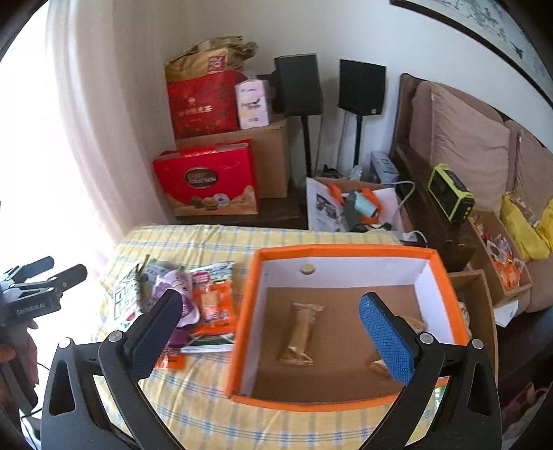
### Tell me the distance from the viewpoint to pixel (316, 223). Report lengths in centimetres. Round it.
Around 59 centimetres.

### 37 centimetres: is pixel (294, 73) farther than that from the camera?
yes

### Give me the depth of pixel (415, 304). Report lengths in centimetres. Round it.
It's about 24 centimetres away.

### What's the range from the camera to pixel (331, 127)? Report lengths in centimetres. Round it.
That's 88 centimetres.

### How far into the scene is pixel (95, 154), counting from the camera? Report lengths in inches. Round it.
Depth: 13 inches.

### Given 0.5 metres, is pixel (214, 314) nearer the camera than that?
yes

